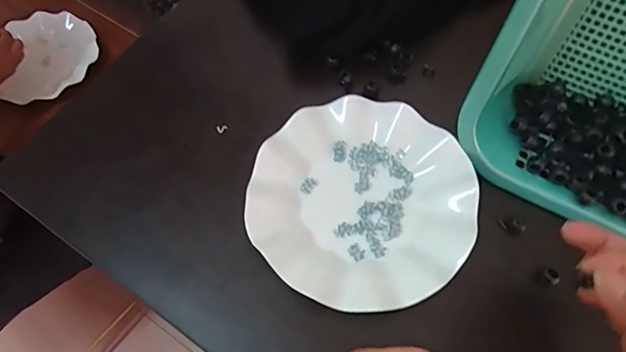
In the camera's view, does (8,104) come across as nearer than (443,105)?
No

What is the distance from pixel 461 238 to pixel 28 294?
70.6 centimetres

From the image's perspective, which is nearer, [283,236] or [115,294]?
[283,236]

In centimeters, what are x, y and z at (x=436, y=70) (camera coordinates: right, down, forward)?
(12.6, -10.8, 43.8)

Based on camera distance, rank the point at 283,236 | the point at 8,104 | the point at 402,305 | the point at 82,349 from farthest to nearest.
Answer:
the point at 82,349
the point at 8,104
the point at 283,236
the point at 402,305

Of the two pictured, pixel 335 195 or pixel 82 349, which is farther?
pixel 82 349

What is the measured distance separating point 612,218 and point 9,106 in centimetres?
75.1

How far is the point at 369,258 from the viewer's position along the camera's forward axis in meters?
0.350

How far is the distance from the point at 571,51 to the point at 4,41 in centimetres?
67.8

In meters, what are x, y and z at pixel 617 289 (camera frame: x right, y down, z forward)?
(0.154, 0.057, 0.217)

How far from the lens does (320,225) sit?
0.364 m

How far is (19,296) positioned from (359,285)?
2.112 feet

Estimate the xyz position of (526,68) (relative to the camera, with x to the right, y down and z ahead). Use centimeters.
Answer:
(19.6, -9.9, 39.5)

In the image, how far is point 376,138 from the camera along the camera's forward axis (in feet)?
1.297

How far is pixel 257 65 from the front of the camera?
1.450ft

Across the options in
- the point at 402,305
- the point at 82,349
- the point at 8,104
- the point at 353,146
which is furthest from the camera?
the point at 82,349

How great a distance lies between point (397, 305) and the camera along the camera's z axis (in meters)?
0.321

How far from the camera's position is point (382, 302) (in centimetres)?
32.4

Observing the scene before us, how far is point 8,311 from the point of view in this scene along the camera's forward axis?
70.0 cm

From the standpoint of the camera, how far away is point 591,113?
37.9cm

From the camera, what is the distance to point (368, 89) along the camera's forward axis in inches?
16.54

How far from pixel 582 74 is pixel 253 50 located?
1.020ft

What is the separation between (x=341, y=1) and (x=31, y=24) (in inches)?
23.17
